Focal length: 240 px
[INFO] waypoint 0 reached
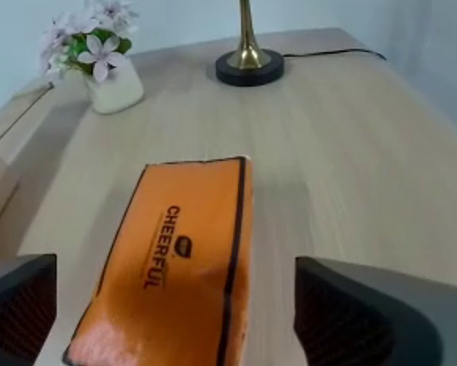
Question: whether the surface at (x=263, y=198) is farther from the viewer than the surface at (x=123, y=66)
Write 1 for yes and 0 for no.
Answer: 0

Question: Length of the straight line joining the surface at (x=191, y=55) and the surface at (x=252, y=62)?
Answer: 0.191m.

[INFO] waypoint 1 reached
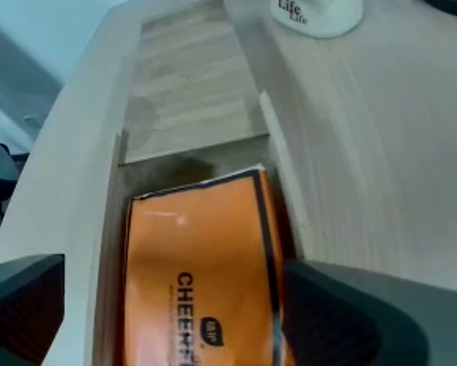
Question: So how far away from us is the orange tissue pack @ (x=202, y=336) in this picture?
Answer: 0.099m.

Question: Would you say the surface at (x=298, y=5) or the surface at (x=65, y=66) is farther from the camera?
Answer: The surface at (x=65, y=66).

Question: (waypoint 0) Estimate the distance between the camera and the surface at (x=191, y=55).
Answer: 0.487m.

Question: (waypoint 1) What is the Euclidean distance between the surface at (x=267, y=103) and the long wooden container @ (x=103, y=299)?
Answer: 0.150m.

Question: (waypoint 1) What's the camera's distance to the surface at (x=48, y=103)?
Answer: 0.727m.

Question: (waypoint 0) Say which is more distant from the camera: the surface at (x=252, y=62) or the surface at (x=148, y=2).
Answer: The surface at (x=148, y=2).

